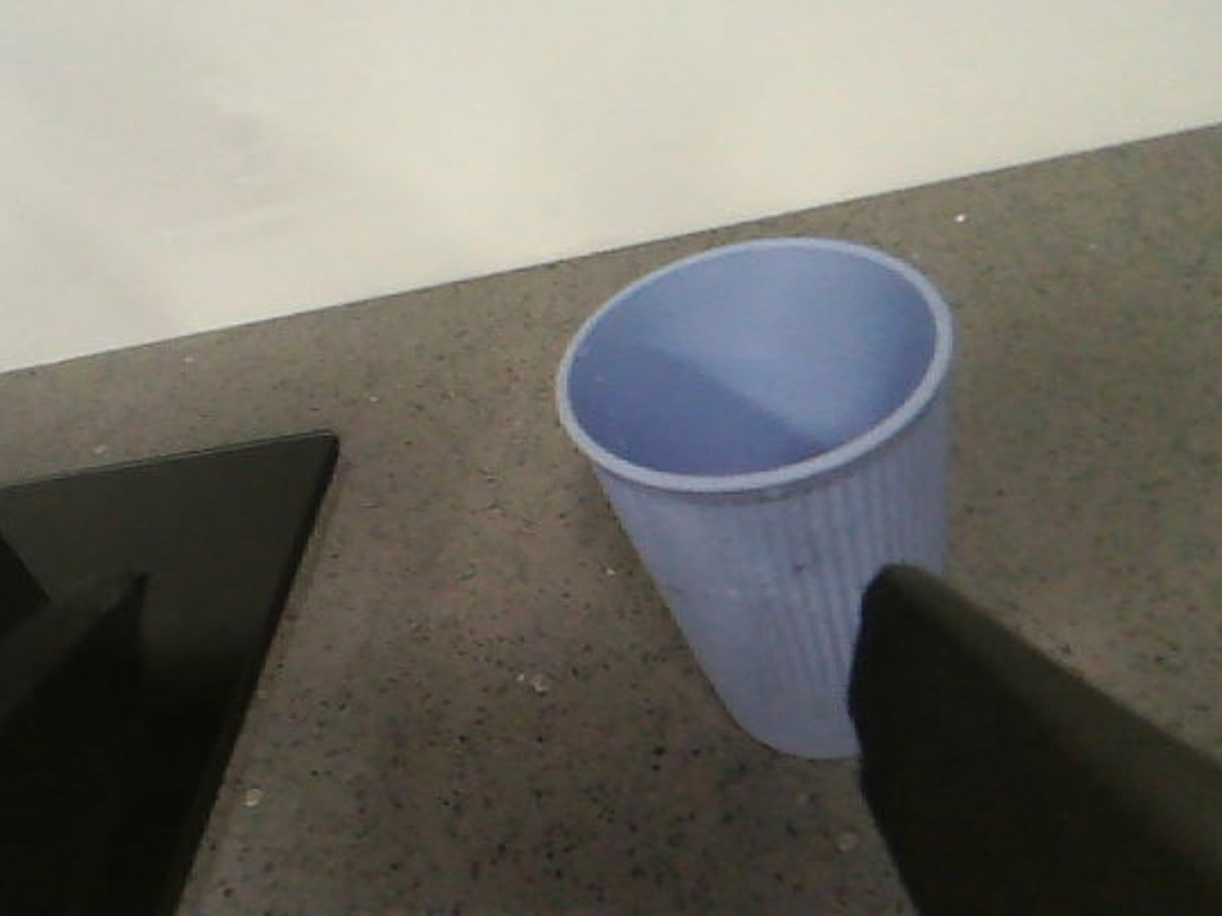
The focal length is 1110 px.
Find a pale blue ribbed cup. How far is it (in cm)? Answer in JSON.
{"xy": [756, 395], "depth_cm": 28.3}
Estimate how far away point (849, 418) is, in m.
0.274
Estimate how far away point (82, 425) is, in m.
0.522
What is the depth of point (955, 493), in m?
0.327
